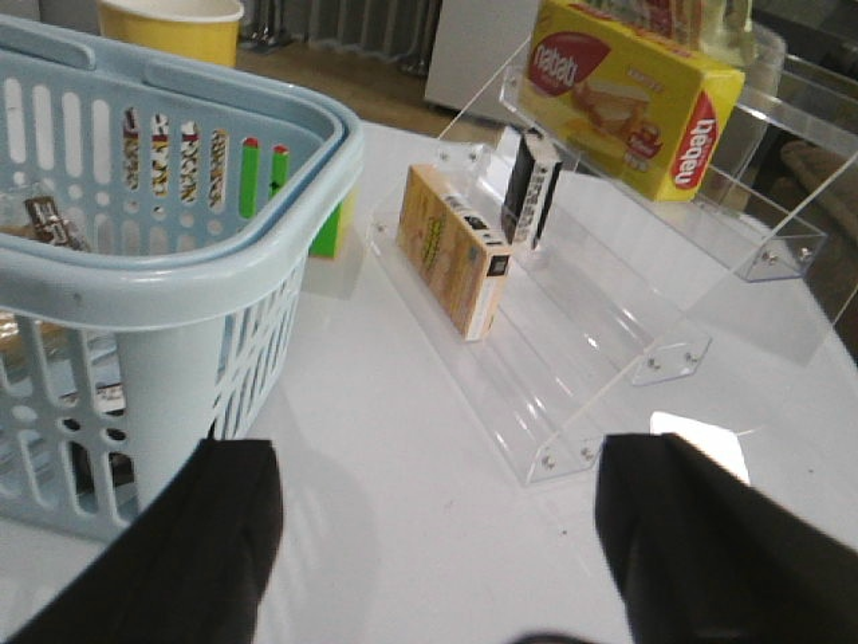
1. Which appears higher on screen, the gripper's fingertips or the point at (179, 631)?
The gripper's fingertips
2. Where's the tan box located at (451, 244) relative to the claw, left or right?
Right
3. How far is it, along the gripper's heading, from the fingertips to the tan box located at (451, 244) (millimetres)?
416 mm
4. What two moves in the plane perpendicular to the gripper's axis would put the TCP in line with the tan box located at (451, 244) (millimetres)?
Right: 15 mm, then down: 69 mm
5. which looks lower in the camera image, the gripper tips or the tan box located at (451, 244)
The gripper tips
